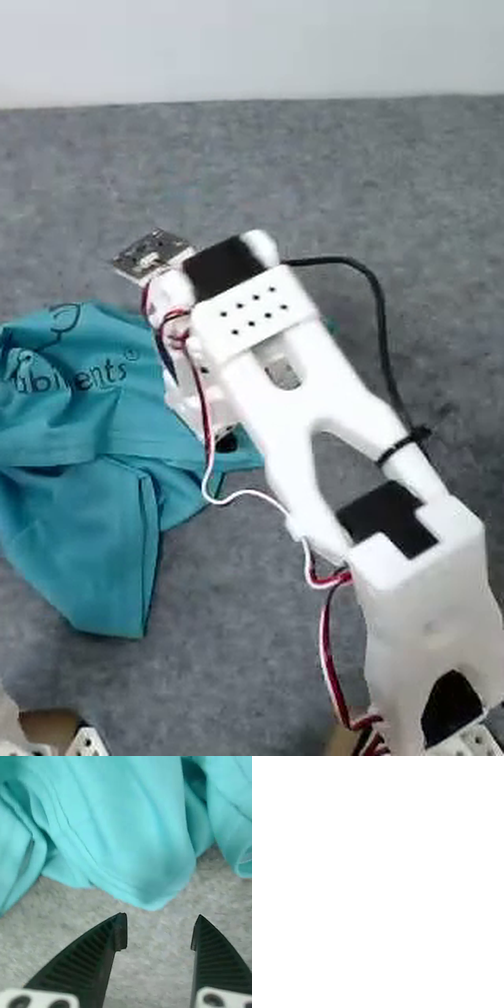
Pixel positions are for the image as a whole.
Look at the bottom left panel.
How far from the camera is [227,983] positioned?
79 mm

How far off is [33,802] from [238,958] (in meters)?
0.133

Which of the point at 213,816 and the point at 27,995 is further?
the point at 213,816

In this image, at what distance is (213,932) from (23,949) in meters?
0.180

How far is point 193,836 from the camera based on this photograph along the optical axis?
14.5cm

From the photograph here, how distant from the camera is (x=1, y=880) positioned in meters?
0.166

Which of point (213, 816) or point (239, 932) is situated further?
point (239, 932)

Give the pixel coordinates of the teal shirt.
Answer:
(128, 835)

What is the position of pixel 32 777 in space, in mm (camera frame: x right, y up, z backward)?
(-51, 57, -135)

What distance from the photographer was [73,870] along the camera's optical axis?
6.34 inches

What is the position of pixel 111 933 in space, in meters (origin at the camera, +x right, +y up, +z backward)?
(-0.007, -0.025, -0.114)

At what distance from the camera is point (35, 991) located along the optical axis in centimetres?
7.6

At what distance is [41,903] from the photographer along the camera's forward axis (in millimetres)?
194

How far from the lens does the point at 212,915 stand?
0.185 metres

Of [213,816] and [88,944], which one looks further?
[213,816]

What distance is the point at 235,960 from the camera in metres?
0.091

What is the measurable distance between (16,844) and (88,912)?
0.247 ft

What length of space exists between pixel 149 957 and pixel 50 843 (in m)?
0.132
